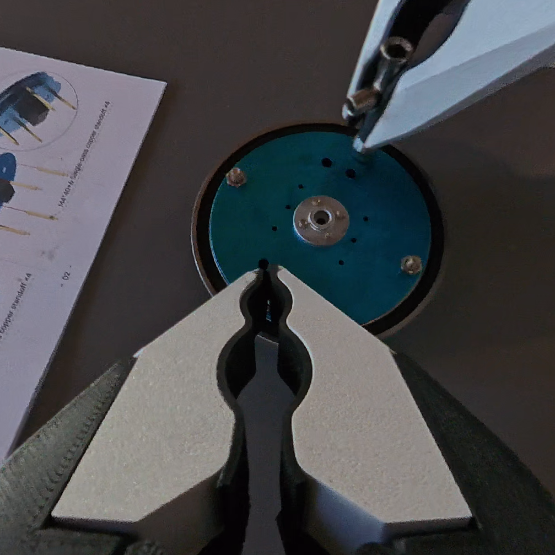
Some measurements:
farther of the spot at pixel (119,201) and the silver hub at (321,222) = spot at pixel (119,201)
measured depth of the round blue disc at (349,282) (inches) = 6.2
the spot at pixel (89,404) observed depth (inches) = 3.2
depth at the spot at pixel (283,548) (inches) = 5.7
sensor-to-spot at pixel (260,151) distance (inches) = 6.9
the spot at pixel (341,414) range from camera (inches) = 3.1
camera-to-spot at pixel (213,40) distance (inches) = 9.1
